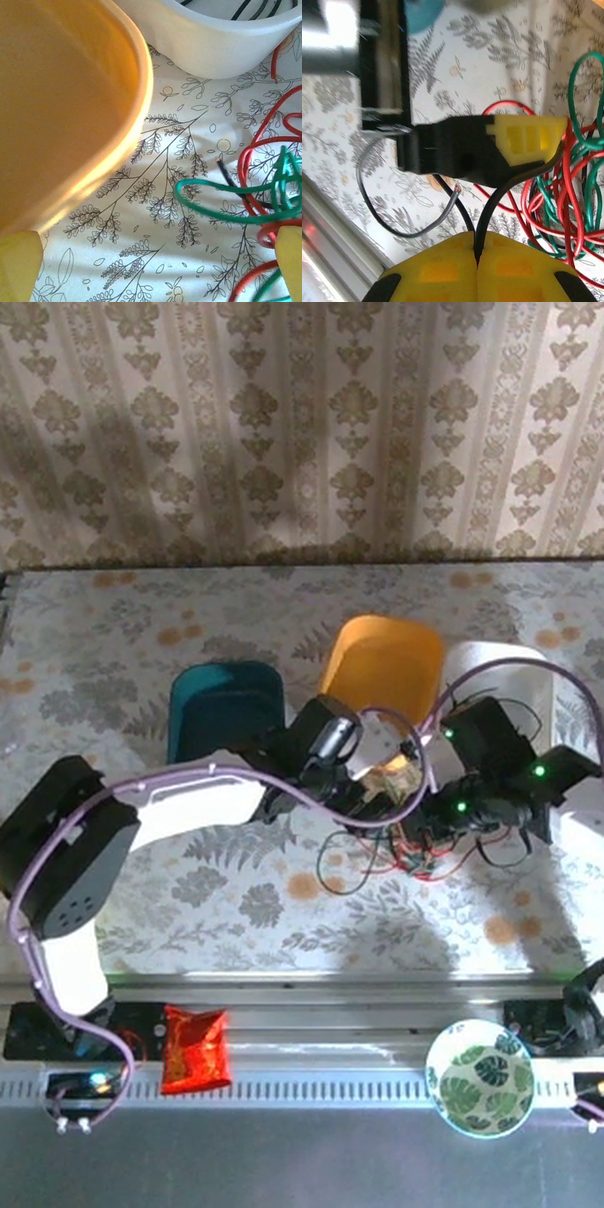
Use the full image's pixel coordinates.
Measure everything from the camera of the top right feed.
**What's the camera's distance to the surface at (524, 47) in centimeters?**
19 centimetres.

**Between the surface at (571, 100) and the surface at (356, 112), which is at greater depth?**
The surface at (356, 112).

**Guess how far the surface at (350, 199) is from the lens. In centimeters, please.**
29 centimetres.

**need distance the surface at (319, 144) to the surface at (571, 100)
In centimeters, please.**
30 centimetres.

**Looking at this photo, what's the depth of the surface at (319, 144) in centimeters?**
32 centimetres.

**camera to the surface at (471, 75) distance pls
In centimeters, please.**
22 centimetres.

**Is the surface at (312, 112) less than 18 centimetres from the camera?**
No.

